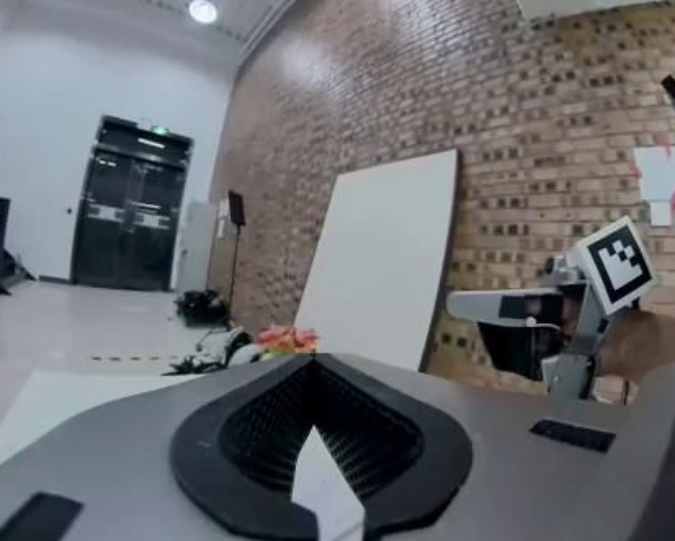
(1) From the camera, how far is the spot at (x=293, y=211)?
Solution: Approximately 223 cm
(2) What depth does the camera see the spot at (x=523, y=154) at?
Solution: Approximately 94 cm
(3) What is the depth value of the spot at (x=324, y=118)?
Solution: Approximately 198 cm
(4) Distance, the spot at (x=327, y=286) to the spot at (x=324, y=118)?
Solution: Approximately 155 cm
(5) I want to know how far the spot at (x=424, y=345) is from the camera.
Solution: Approximately 102 cm
